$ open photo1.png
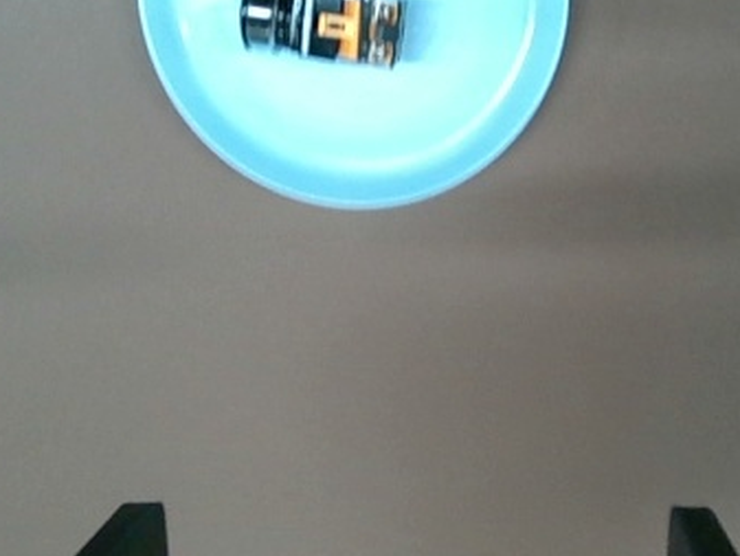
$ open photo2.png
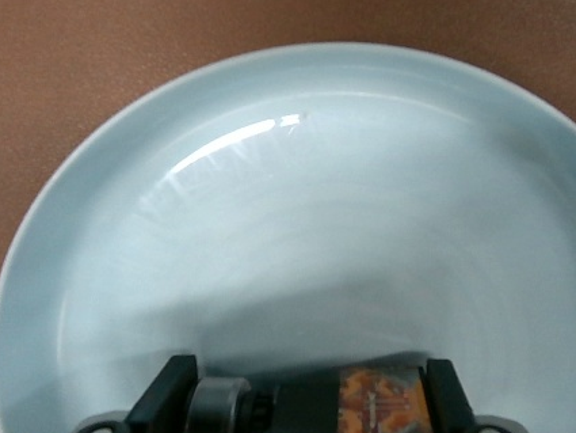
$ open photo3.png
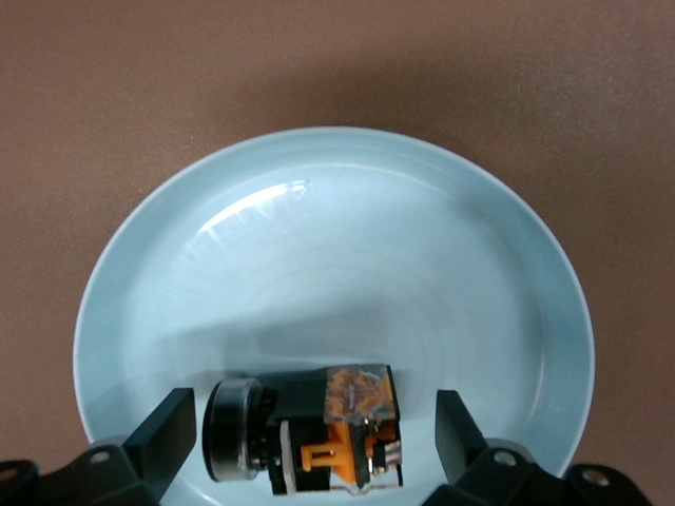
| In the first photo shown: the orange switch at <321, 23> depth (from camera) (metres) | 0.349 |
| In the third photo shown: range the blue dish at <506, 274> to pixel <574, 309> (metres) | 0.025 |
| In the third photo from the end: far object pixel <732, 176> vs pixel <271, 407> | pixel <271, 407> |
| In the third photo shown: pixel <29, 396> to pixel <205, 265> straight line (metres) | 0.100 |
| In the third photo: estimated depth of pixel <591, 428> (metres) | 0.173 |
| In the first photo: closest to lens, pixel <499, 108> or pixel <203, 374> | pixel <499, 108> |
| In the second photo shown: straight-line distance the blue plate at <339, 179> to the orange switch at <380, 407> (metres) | 0.059 |
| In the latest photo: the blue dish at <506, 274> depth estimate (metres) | 0.149 |
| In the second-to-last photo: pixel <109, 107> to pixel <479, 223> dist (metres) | 0.105 |
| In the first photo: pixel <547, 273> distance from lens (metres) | 0.416 |
